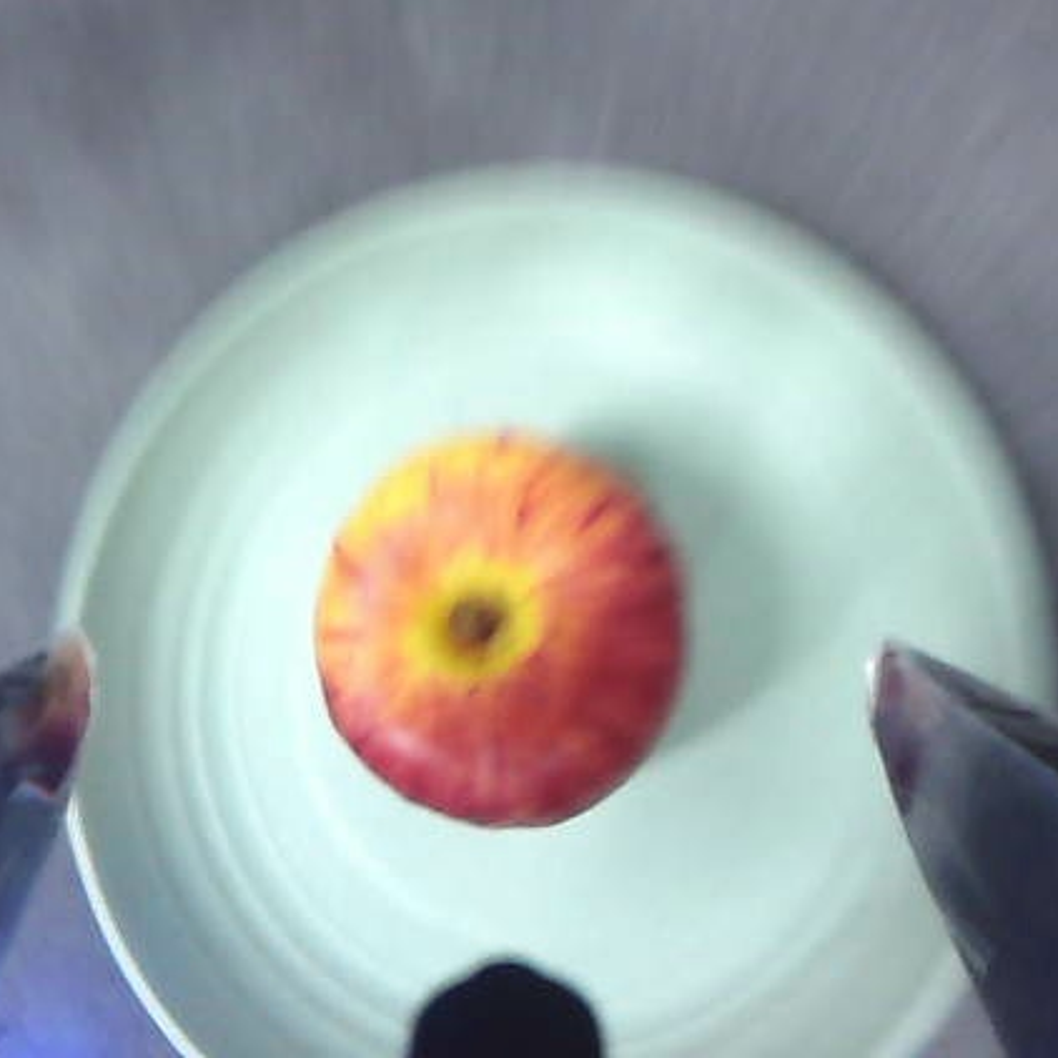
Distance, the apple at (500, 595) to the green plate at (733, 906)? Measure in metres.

0.095 metres.

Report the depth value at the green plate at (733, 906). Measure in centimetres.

22.7 centimetres.

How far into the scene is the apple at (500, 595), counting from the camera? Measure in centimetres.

18.0 centimetres.

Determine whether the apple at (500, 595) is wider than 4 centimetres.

Yes.

